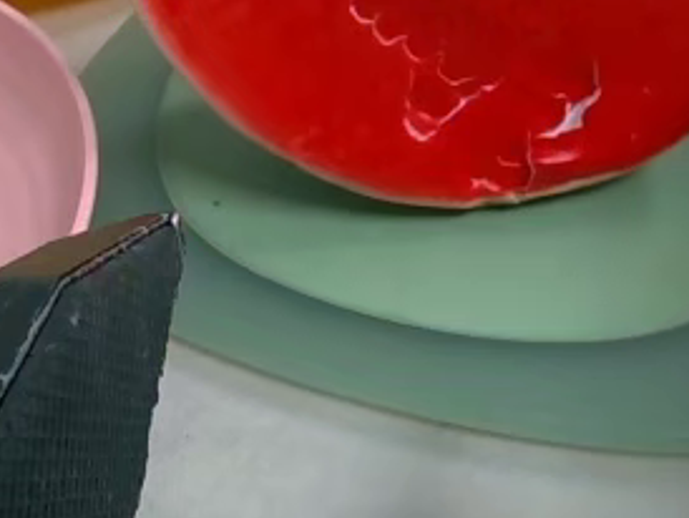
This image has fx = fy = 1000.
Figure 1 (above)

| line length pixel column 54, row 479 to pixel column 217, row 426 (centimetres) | 11 |
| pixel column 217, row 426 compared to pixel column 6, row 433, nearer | pixel column 6, row 433 |
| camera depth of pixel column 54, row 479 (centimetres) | 7 |
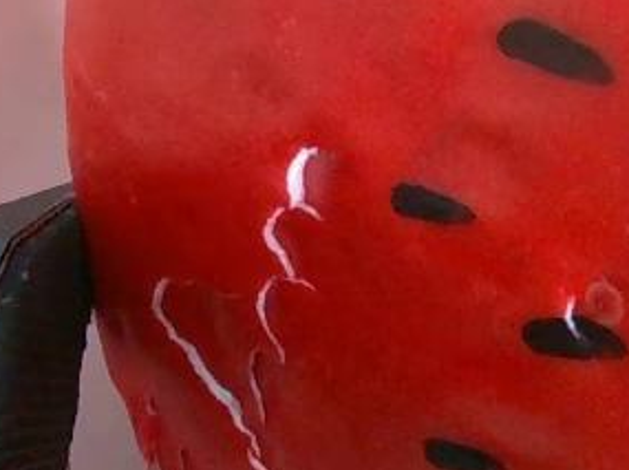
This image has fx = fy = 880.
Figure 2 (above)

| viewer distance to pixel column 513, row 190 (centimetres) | 6 |
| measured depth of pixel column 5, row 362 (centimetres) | 7 |
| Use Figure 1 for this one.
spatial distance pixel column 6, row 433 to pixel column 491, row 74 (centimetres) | 15 |
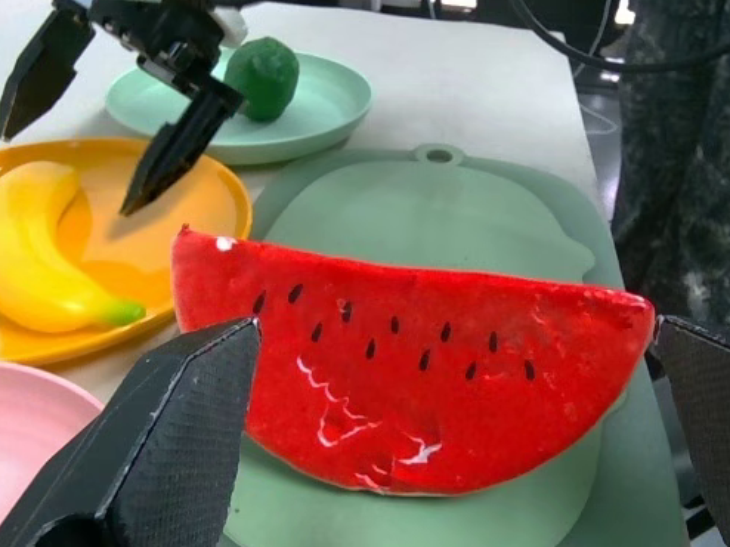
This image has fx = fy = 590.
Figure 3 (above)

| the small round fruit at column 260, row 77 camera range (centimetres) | 42 |
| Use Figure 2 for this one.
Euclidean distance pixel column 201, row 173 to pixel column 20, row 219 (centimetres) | 2 |
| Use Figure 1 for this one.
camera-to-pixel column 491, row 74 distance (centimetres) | 19 |
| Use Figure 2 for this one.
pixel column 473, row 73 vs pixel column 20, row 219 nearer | pixel column 473, row 73 |
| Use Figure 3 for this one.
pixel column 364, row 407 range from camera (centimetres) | 19 |
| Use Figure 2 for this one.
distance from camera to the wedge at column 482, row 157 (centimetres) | 6 |
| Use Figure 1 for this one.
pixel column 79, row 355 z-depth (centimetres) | 8 |
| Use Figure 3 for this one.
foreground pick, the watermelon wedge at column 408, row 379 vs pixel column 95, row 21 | watermelon wedge at column 408, row 379 |
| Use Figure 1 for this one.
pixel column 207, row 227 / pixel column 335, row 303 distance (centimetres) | 3 |
